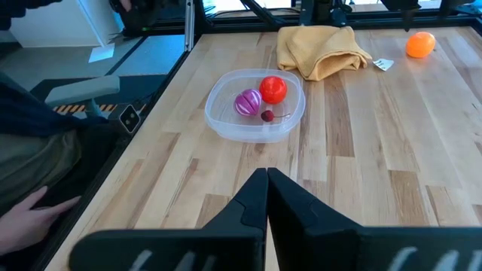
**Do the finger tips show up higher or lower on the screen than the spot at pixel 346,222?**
higher

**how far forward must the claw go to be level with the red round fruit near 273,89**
approximately 36.3 cm

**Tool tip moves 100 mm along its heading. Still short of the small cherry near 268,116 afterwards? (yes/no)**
yes

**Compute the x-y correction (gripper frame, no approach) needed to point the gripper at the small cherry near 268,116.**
right 3.2 cm and down 6.8 cm

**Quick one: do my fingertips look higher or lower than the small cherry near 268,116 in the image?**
lower

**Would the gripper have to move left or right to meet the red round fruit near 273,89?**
right

